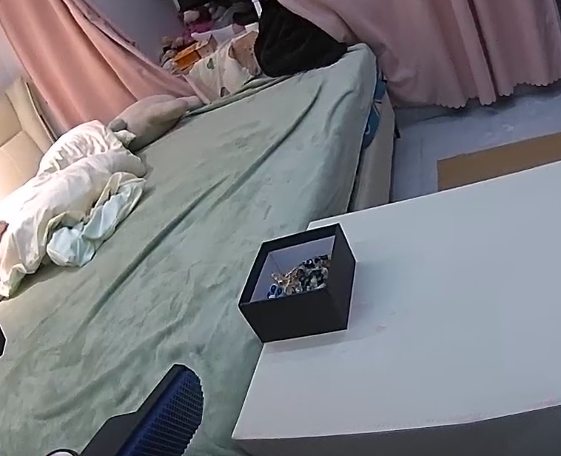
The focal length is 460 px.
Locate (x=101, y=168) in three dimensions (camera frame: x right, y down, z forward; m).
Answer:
(-0.583, -0.188, 1.377)

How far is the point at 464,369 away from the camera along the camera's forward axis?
35.4 cm

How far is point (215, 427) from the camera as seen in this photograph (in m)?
0.44

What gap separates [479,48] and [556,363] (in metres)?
1.68

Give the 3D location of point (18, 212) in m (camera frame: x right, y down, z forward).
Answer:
(-0.836, -0.051, 1.262)

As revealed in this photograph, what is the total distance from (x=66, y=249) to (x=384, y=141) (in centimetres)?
106.8

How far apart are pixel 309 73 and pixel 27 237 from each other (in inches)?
45.46

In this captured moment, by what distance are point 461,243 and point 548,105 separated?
151.5 centimetres

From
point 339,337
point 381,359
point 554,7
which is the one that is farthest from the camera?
point 554,7

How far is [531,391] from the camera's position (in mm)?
298

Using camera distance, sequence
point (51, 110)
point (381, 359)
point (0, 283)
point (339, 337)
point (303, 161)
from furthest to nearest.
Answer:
point (51, 110) → point (0, 283) → point (303, 161) → point (339, 337) → point (381, 359)

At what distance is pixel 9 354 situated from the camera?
87.5cm

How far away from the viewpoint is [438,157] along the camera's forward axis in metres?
1.67

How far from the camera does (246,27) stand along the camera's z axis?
7.015 feet

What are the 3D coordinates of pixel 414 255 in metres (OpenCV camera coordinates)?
(0.158, 0.032, 0.522)

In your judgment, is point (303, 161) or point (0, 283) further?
point (0, 283)

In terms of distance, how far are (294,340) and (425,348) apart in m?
0.16

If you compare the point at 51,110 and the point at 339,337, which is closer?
the point at 339,337

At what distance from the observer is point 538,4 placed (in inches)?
57.82

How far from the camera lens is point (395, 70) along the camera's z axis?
187.9 cm

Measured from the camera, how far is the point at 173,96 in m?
2.13

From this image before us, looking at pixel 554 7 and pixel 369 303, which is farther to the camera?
pixel 554 7

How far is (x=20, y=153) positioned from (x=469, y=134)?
2.43 m
